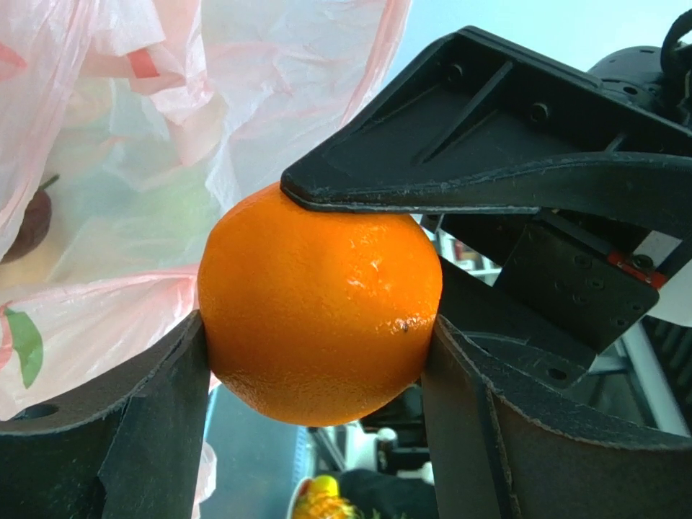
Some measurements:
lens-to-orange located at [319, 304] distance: 0.113 metres
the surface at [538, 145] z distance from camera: 0.139 metres
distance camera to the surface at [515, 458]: 0.072 metres
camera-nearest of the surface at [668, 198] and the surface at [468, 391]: the surface at [468, 391]
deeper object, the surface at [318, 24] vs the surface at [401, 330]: the surface at [318, 24]
